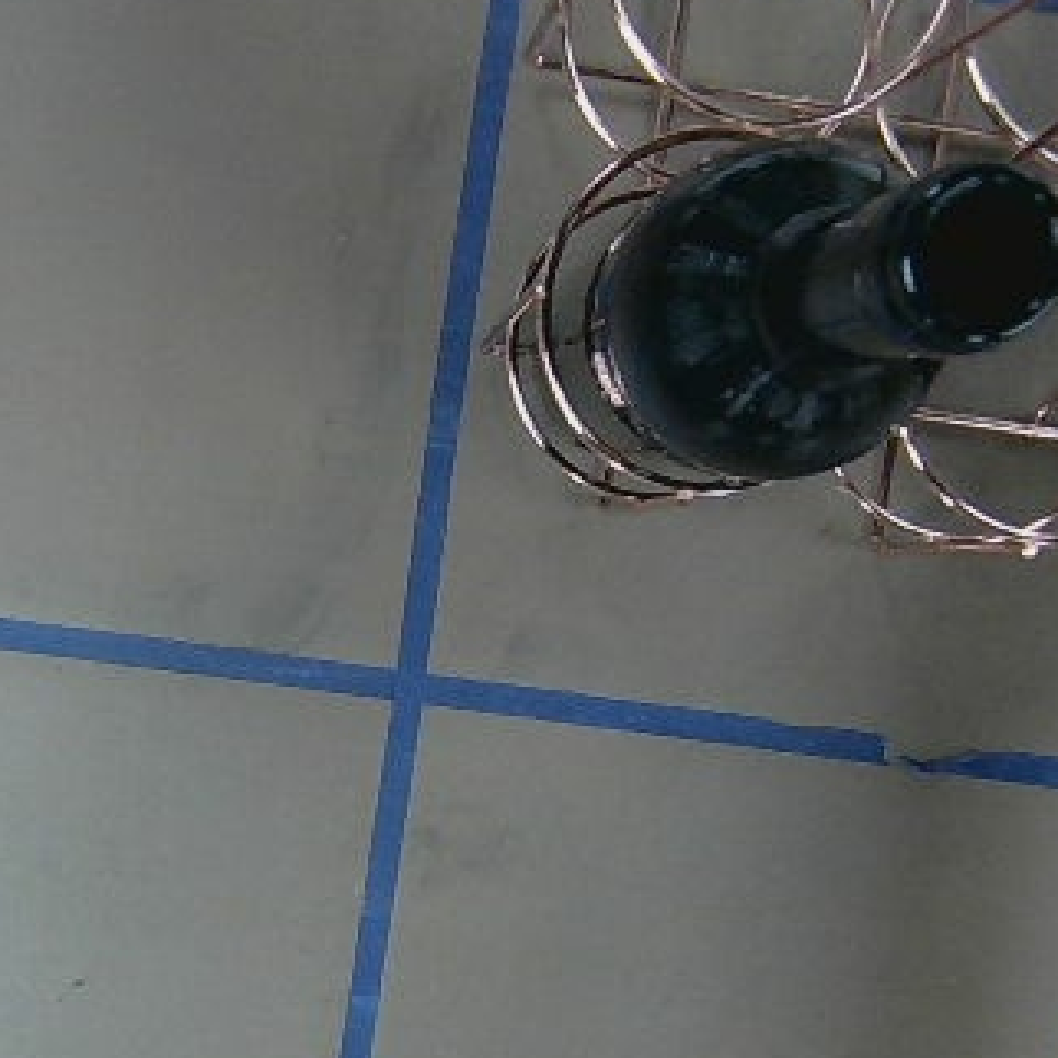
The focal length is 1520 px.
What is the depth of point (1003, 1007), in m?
0.494
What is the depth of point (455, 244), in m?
0.477
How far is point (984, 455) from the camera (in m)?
0.480
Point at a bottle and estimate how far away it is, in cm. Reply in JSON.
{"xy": [783, 300], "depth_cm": 28.8}
